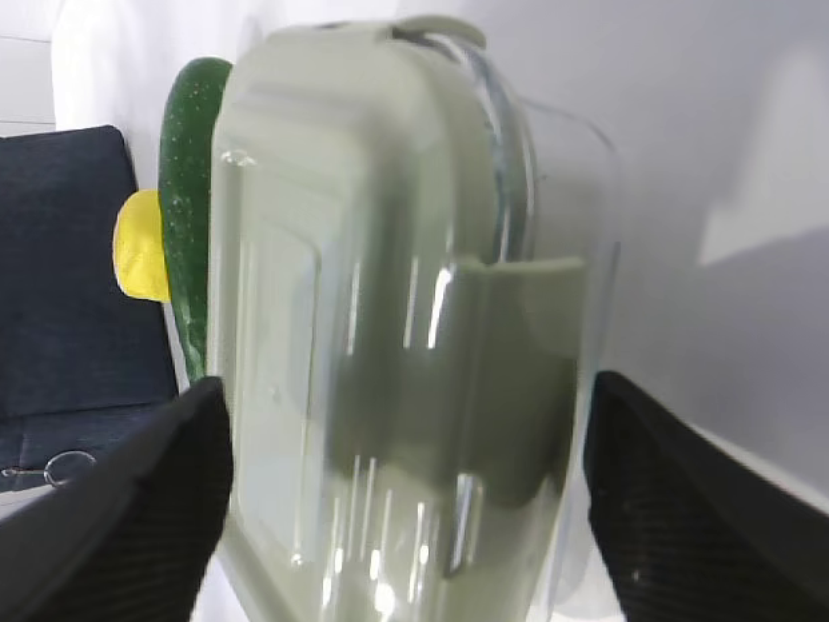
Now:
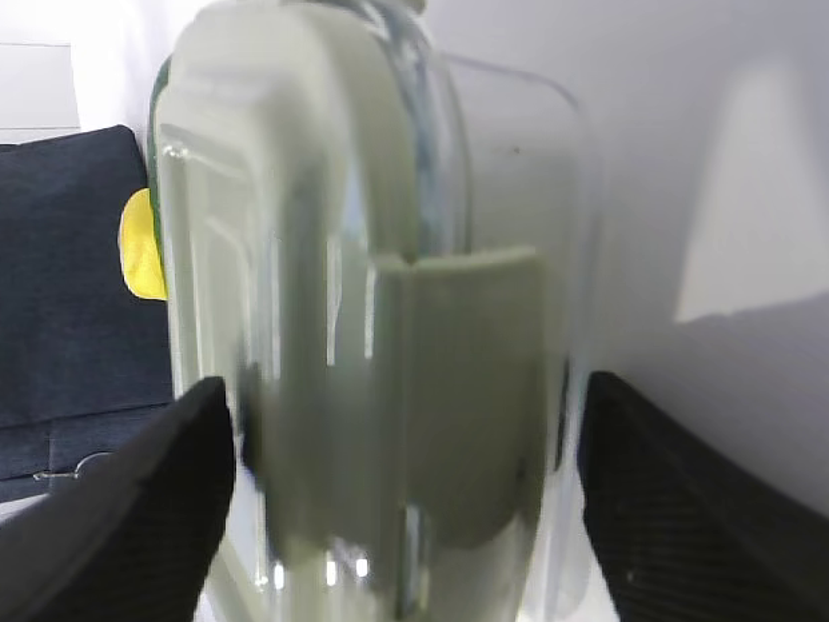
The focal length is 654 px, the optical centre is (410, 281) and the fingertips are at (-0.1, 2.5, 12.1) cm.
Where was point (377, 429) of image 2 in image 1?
[448, 398]
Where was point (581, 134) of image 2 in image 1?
[612, 167]
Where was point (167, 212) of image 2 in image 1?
[218, 214]
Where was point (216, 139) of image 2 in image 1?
[289, 151]
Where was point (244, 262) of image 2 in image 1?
[311, 262]
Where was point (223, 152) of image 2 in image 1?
[295, 163]
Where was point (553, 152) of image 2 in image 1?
[577, 180]
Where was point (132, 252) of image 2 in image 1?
[128, 252]
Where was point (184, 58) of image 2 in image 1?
[250, 75]
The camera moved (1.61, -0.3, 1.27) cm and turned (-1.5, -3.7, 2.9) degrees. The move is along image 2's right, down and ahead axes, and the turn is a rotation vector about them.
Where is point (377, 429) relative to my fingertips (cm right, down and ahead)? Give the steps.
Same point in image 1: (448, 398)
Lens distortion: small
Corrected for the turn = (448, 398) rotated by (1.5, 3.7, -2.9) degrees = (496, 378)
Shift in x = 496 − 377 = 119 px
Pixels from centre = 496 − 410 = 86 px
Depth = (focal length × move right − pixels from centre × move ahead) ÷ shift = (654 × 1.61 − 86 × 1.27) ÷ 119 = (1052.94 − 109.22) ÷ 119 = 943.72 ÷ 119 = 7.9 cm
Right of the camera = (x − centre x) × depth ÷ focal length = (377 − 410) × 7.9 ÷ 654 = -0.4 cm
Down from the camera = (y − centre y) × depth ÷ focal length = (429 − 281) × 7.9 ÷ 654 = 1.8 cm
From the fingertips = (right, down, depth) − fingertips = (-0.4, 1.8, 7.9) − (-0.1, 2.5, 12.1) = (-0.3, -0.7, -4.2) cm
Between the fingers? no
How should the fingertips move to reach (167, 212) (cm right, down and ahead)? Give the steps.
Same point in image 1: (218, 214)
Lens distortion: small
Corrected for the turn = (218, 214) rotated by (1.5, 3.7, -2.9) degrees = (259, 207)
Shift in x = 259 − 167 = 92 px
Pixels from centre = 259 − 410 = -151 px
Depth = (focal length × move right − pixels from centre × move ahead) ÷ shift = (654 × 1.61 − (-151) × 1.27) ÷ 92 = (1052.94 − (-191.77)) ÷ 92 = 1244.71 ÷ 92 = 13.5 cm
Right of the camera = (x − centre x) × depth ÷ focal length = (167 − 410) × 13.5 ÷ 654 = -5.0 cm
Down from the camera = (y − centre y) × depth ÷ focal length = (212 − 281) × 13.5 ÷ 654 = -1.4 cm
From the fingertips = (right, down, depth) − fingertips = (-5.0, -1.4, 13.5) − (-0.1, 2.5, 12.1) = (-4.9, -3.9, 1.4) cm
Between the fingers? no
